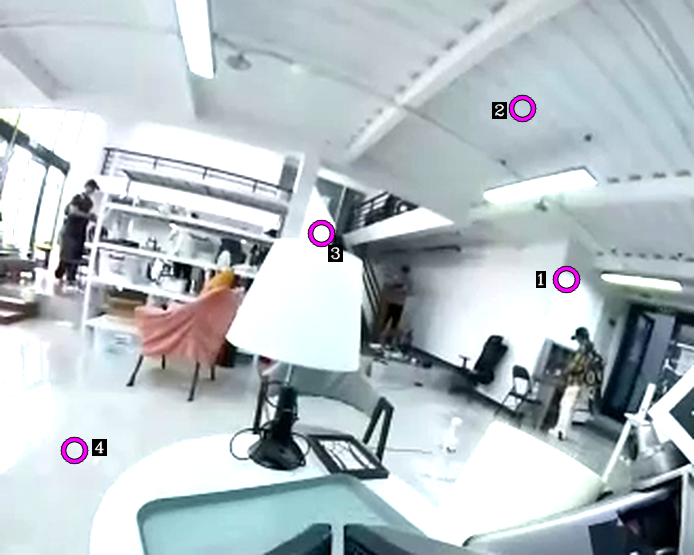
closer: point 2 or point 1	point 2
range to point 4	3.6 ft
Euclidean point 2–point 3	13.3 ft
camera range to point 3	19.7 ft
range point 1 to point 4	18.8 ft
